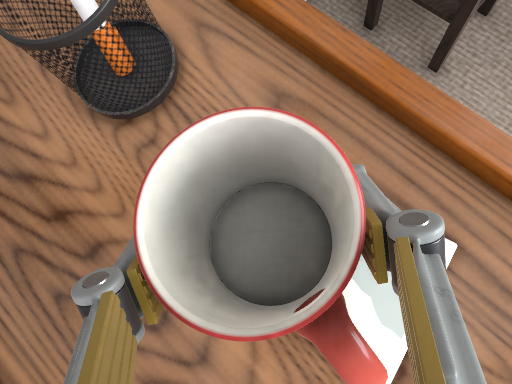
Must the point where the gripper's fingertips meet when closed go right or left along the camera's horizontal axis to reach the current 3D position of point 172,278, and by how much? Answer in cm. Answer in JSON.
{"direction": "left", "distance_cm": 3.2}

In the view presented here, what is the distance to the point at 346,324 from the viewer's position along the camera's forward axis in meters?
0.130

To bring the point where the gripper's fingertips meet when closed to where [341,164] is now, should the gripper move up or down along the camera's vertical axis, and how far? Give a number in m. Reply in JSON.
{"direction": "up", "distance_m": 0.023}

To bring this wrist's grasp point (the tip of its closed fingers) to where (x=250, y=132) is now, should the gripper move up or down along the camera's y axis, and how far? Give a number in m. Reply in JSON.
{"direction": "up", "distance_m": 0.037}

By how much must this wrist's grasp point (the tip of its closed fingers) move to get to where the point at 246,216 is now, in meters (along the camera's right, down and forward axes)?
(-0.006, 0.000, 0.050)

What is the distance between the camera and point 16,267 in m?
0.284

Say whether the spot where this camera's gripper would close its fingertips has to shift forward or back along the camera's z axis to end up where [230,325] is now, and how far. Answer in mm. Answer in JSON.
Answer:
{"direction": "back", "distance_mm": 43}

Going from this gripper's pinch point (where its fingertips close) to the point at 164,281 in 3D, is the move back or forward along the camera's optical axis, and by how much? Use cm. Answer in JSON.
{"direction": "back", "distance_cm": 3.6}

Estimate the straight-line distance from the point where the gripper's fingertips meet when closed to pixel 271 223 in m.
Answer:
0.048

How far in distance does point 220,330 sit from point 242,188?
0.361 ft

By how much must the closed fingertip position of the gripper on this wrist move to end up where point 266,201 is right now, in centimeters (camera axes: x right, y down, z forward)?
(0.5, -0.8, 5.1)

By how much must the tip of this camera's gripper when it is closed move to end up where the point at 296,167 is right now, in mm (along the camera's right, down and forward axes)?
(18, -25, 12)

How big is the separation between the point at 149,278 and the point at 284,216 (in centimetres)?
10.4

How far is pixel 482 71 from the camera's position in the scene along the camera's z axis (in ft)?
3.471

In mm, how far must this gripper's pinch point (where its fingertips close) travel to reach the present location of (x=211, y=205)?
44

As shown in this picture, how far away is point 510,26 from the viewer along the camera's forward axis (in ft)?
3.533

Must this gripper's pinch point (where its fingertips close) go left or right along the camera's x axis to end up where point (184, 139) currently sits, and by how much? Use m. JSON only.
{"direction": "left", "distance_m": 0.027}

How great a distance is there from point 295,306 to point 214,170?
70 millimetres

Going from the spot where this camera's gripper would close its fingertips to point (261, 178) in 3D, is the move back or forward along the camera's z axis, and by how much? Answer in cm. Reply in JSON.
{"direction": "forward", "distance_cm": 4.5}

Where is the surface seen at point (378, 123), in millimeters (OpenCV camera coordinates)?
(85, -47, 272)
